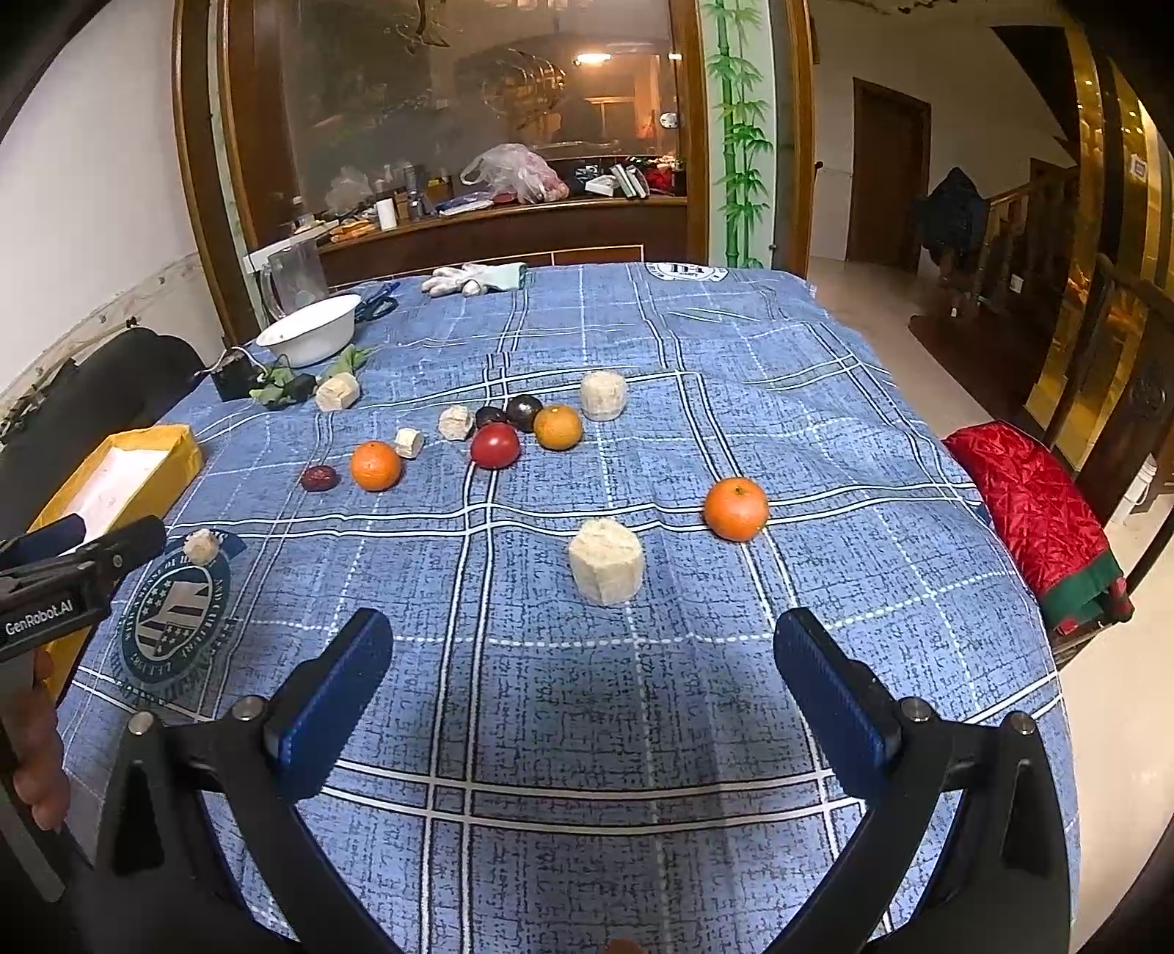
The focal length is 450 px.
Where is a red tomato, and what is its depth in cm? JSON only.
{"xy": [495, 448], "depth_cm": 28.4}
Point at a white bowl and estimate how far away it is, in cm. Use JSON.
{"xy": [320, 329], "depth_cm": 44.4}
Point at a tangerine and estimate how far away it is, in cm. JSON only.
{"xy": [376, 468], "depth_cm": 27.6}
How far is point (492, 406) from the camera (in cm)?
35.3
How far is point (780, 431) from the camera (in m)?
0.303
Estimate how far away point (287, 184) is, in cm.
95.0
